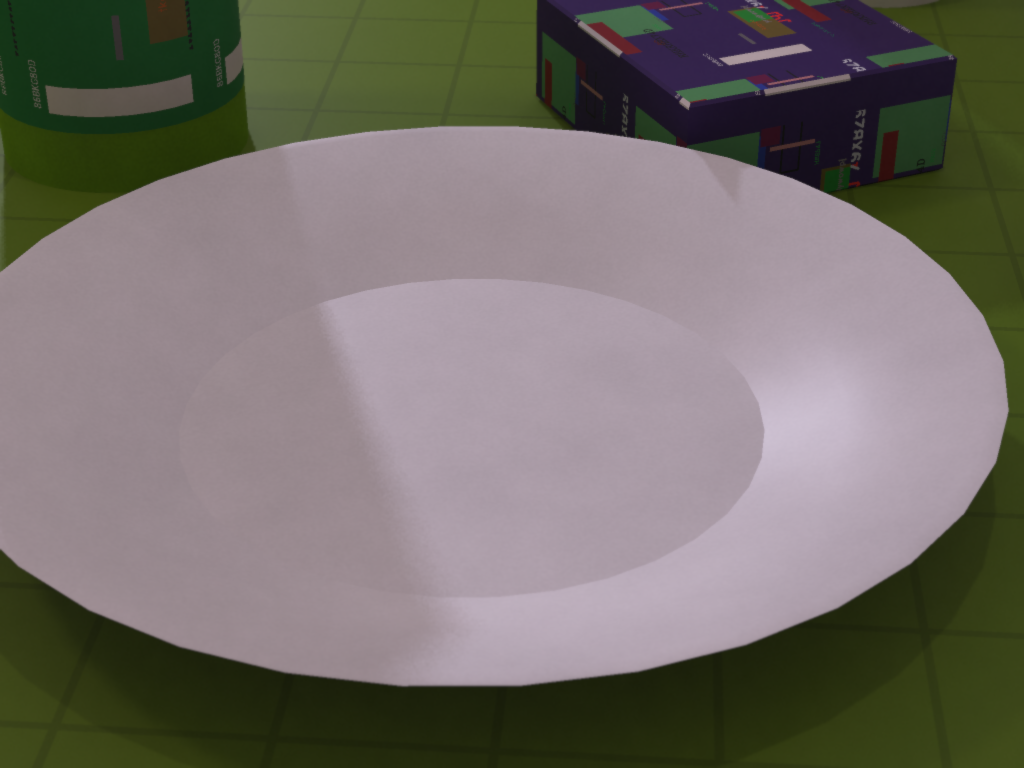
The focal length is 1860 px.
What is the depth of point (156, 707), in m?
0.285
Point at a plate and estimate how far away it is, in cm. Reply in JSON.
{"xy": [482, 406], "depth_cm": 35.0}
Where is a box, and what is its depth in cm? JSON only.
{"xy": [753, 83], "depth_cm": 41.8}
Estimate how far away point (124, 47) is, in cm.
42.0
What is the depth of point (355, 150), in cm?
41.1
